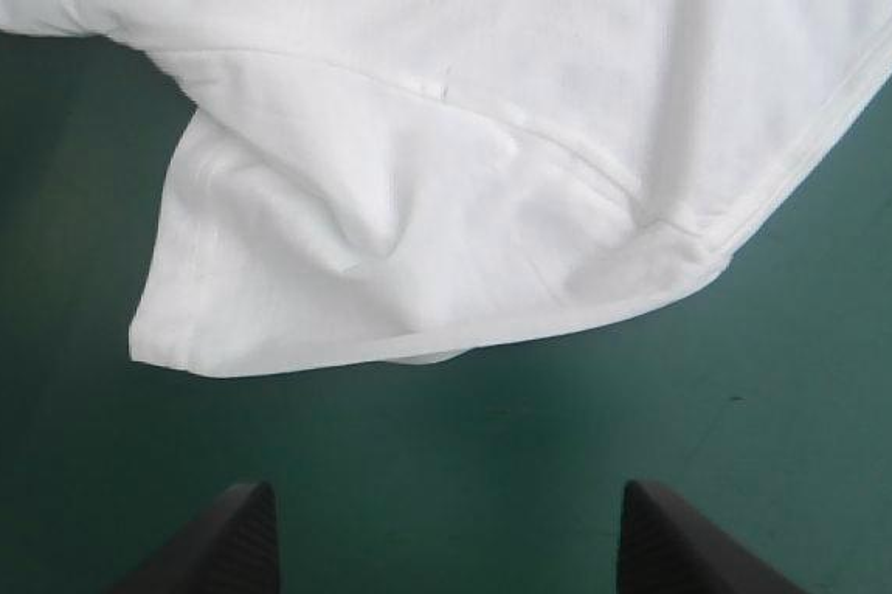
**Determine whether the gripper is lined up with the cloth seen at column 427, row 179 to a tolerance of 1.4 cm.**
No.

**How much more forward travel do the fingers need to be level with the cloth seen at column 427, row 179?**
0.160 m in the pointing direction.

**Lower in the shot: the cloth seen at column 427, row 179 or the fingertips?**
In the shot, the fingertips appear lower than the cloth seen at column 427, row 179.

